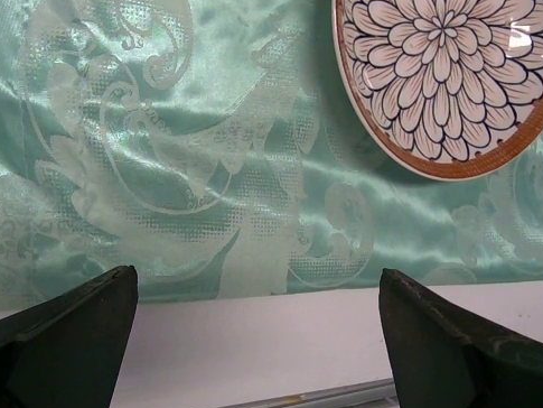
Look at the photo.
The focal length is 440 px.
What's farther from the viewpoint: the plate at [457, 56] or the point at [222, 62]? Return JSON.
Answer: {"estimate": "plate at [457, 56]"}
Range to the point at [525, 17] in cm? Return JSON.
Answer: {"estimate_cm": 33.0}
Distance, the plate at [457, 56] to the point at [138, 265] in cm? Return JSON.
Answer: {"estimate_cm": 26.4}
